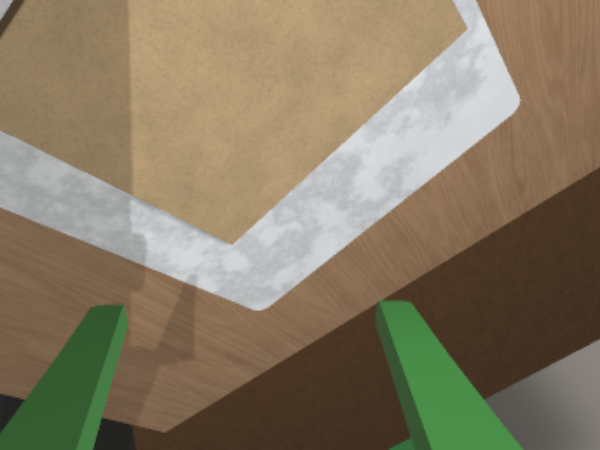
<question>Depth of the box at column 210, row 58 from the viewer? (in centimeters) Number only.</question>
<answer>32.6</answer>
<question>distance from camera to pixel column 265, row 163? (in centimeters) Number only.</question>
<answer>40.5</answer>
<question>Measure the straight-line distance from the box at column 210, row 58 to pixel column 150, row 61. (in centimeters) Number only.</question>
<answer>3.8</answer>
